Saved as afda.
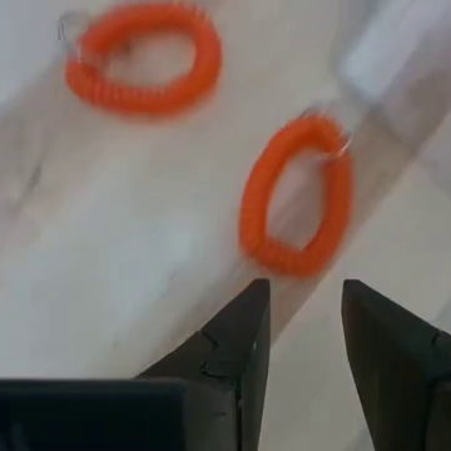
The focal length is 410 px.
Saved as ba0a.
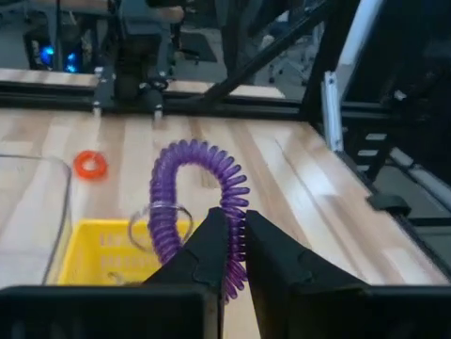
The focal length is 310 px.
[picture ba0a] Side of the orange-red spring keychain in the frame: left.
